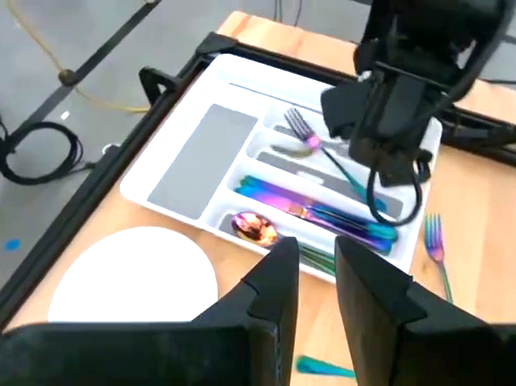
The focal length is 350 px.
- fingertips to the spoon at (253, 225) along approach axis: 12.9 inches
